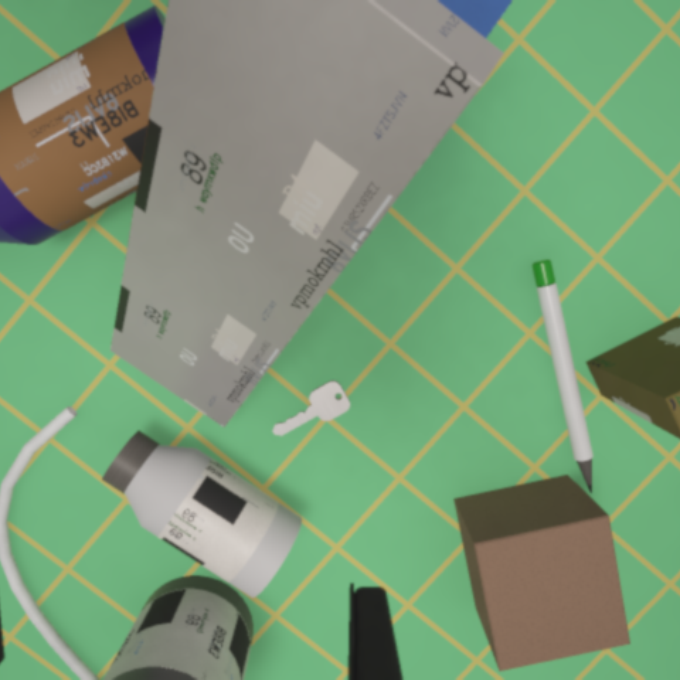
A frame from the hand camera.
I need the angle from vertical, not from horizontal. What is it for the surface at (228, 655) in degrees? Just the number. 0
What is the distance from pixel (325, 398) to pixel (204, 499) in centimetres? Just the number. 8.1
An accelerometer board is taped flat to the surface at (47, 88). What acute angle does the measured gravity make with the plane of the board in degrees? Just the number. 62
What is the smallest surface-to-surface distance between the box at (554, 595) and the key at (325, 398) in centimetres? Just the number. 7.8
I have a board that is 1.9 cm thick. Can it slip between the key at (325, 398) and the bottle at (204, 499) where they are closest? yes
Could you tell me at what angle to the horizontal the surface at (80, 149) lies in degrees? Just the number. 24
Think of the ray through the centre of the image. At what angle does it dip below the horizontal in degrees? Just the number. 82
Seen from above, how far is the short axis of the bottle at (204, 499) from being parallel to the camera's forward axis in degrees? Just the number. 35
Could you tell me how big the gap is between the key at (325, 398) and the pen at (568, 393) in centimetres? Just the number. 11.2
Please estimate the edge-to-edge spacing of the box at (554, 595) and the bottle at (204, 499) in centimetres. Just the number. 8.3
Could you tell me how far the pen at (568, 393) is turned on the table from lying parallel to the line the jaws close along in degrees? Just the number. 76
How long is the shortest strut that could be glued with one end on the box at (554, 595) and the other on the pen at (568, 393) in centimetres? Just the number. 0.6
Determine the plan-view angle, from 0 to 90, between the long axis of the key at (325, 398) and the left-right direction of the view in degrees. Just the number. 30
